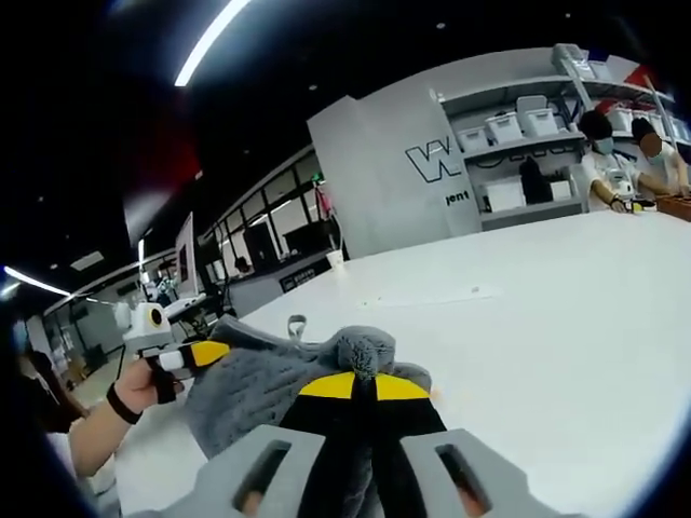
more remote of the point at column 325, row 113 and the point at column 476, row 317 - the point at column 325, row 113
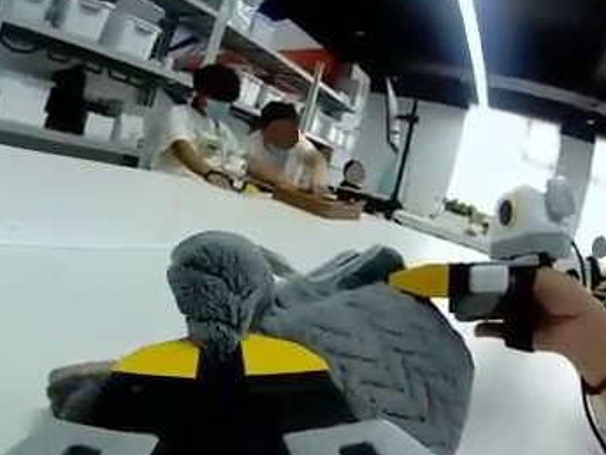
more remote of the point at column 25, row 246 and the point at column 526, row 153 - the point at column 526, row 153
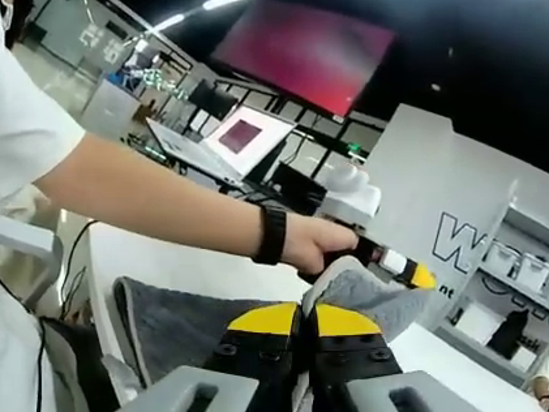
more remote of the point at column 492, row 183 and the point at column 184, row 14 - the point at column 184, row 14
